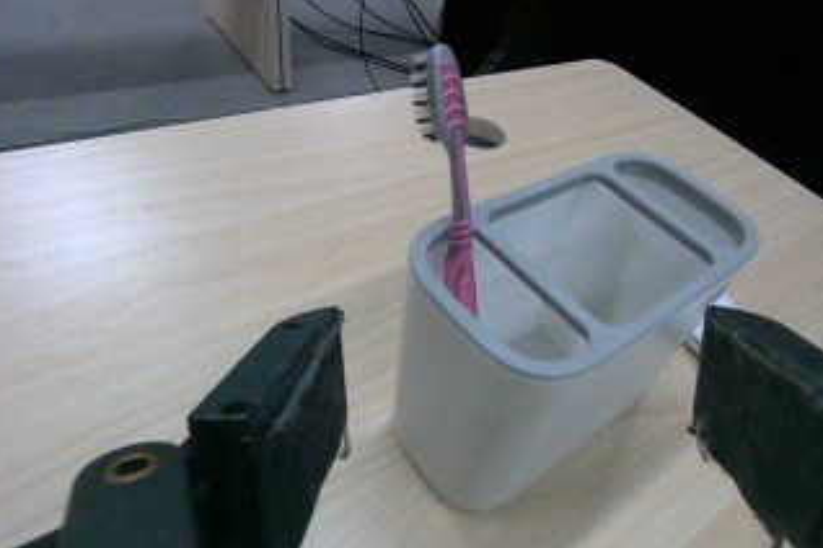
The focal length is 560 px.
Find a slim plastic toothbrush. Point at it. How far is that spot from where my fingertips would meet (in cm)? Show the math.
Where the fingertips would meet: pixel (529, 334), depth ≈ 11.2 cm
Slim plastic toothbrush: pixel (436, 76), depth ≈ 17.4 cm
Forward = object depth - fingertip depth = 17.4 - 11.2 = 6.2 cm
Right of the fingertips ≈ -2.3 cm
Down from the fingertips ≈ -7.7 cm
Total distance = sqrt(forward^2 + right^2 + down^2) = sqrt(6.2^2 + (-2.3)^2 + (-7.7)^2) = 10.1 cm
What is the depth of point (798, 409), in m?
0.07
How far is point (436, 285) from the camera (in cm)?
17.7
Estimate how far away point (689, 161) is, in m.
0.51
